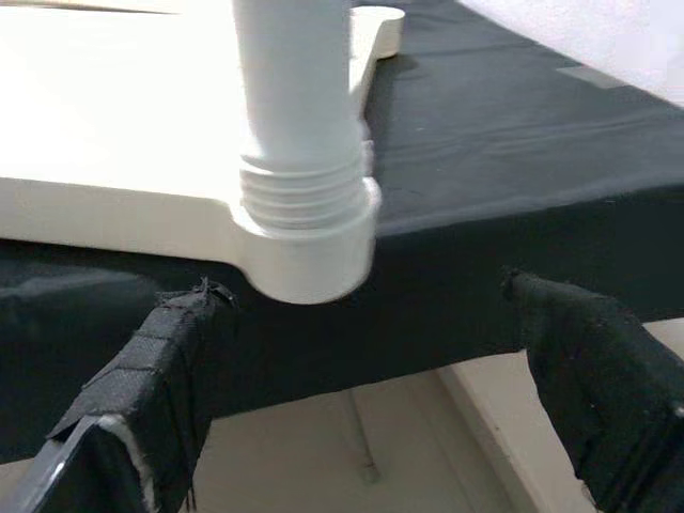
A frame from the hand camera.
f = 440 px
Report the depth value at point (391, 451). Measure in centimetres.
Roughly 82.4 centimetres.
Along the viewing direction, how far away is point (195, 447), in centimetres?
Roughly 7.8 centimetres.
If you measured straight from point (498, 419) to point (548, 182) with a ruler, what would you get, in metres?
Roughly 0.664 metres.
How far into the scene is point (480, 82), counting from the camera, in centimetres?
Roughly 35.9 centimetres.
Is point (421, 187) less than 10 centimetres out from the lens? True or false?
False.
